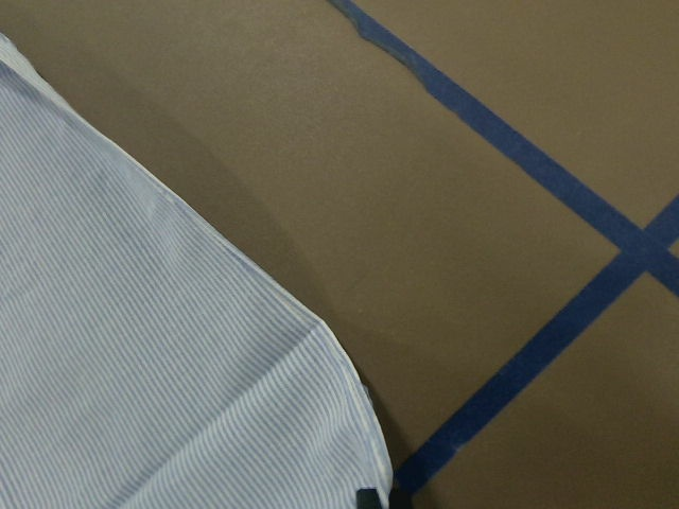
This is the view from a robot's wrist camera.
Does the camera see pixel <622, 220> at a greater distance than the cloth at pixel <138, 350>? No.
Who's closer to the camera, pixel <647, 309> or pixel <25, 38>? pixel <647, 309>
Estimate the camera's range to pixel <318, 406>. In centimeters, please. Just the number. 18.7
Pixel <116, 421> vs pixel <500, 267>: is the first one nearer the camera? No.
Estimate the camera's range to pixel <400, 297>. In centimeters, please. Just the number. 19.1
